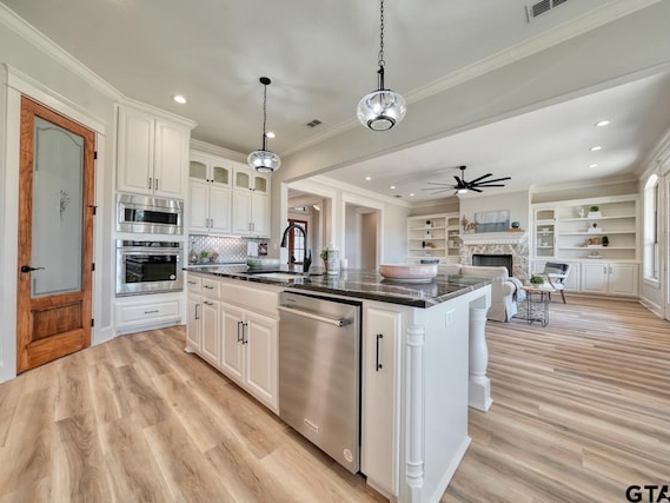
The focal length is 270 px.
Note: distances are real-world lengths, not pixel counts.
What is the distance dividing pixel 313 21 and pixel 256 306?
2294mm

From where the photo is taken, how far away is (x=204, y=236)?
4690 millimetres

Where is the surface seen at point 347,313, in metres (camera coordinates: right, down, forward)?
(0.06, 0.29, 1.26)

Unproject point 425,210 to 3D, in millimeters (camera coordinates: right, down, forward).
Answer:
(3198, -1447, 9477)

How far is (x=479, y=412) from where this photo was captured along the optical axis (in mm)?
1884

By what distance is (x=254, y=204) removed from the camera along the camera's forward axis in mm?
5086

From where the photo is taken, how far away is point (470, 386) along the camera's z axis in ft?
6.42

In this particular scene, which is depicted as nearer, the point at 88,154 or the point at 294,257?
the point at 88,154

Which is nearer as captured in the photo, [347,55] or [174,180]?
[347,55]

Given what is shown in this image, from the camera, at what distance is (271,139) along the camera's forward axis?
450 centimetres

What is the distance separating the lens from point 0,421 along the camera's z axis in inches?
69.6

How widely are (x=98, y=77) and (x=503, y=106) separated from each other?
13.8ft

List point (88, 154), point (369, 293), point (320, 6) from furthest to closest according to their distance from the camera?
1. point (88, 154)
2. point (320, 6)
3. point (369, 293)

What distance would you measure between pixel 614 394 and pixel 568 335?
175 centimetres

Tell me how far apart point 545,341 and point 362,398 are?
130 inches

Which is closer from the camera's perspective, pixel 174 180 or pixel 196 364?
pixel 196 364

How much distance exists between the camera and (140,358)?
278 centimetres

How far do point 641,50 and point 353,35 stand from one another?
2083 mm

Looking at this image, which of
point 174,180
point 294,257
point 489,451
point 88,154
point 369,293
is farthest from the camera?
point 294,257

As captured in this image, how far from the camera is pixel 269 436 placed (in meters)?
1.63

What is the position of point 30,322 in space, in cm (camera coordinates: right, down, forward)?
(-275, 64, 256)

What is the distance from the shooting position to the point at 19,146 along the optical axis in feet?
7.99

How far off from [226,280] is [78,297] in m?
2.02
